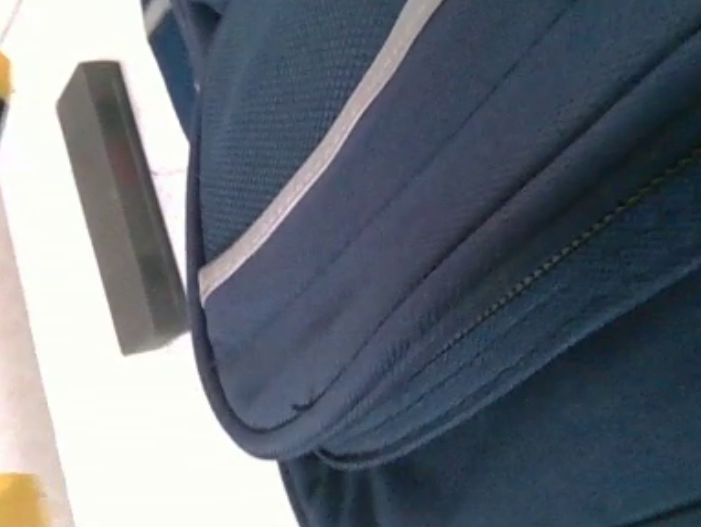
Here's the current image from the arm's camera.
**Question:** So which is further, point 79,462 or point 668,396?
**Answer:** point 79,462

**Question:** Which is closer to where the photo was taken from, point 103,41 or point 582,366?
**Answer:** point 582,366

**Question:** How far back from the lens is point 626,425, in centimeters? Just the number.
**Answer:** 8.9

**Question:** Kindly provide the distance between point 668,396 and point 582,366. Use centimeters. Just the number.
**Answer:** 1.2

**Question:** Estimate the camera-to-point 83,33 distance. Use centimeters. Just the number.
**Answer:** 51.9

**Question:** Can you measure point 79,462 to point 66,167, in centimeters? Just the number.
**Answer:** 28.7

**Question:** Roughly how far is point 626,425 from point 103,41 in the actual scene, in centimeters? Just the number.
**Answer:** 49.0

